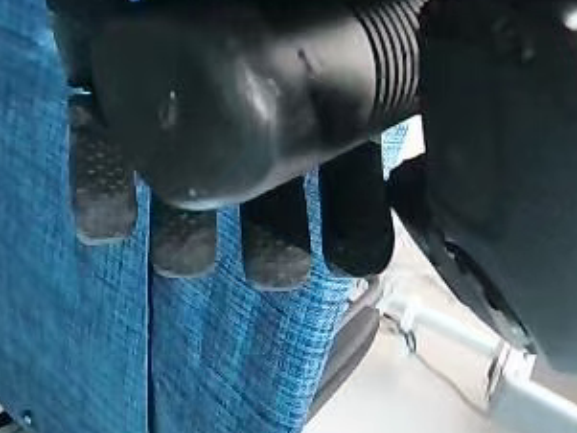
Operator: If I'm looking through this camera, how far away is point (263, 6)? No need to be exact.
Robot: 8 cm
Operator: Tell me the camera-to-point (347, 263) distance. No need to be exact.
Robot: 14 cm
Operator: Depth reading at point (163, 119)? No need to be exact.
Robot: 8 cm
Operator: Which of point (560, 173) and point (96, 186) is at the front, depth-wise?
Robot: Point (560, 173)
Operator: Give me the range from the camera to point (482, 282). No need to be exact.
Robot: 9 cm
